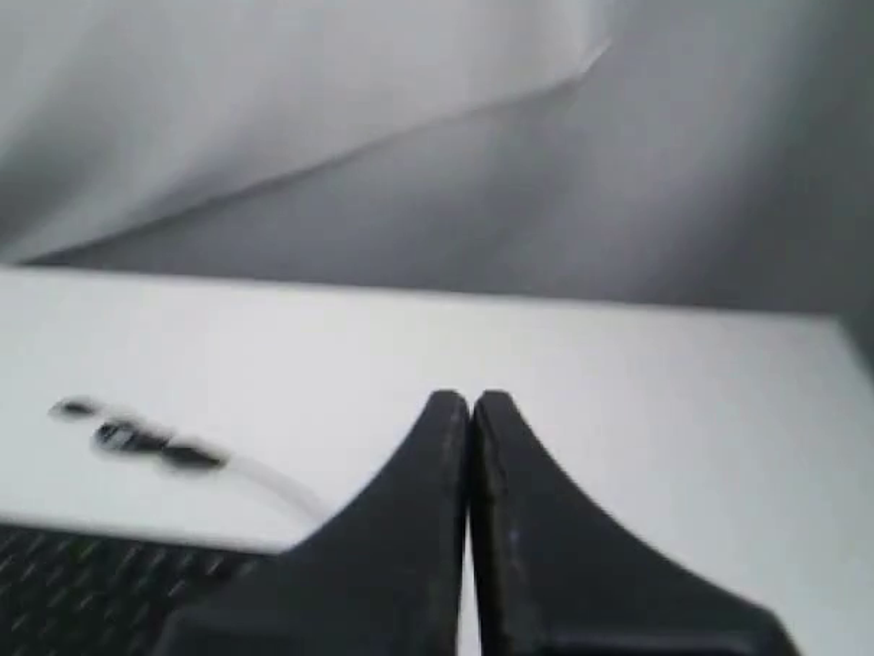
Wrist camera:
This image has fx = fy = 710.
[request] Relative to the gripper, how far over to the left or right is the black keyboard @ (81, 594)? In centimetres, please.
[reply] left by 23.2
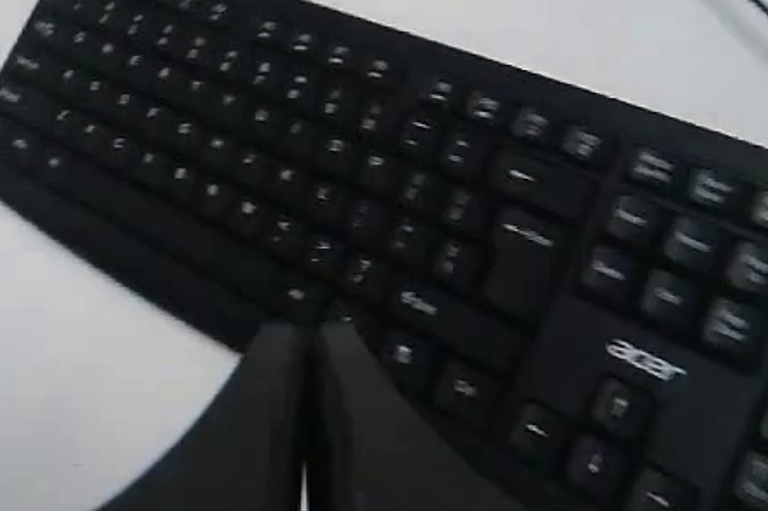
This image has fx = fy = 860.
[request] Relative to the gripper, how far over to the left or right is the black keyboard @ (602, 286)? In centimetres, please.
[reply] right by 10.3
